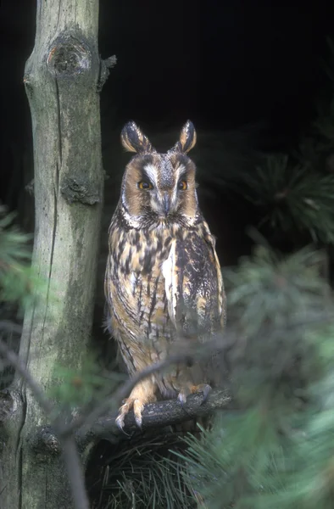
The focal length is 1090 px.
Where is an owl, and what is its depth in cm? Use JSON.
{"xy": [160, 271], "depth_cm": 114.1}
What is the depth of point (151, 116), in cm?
137.0
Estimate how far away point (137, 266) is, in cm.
115.4
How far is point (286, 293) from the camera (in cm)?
89.2
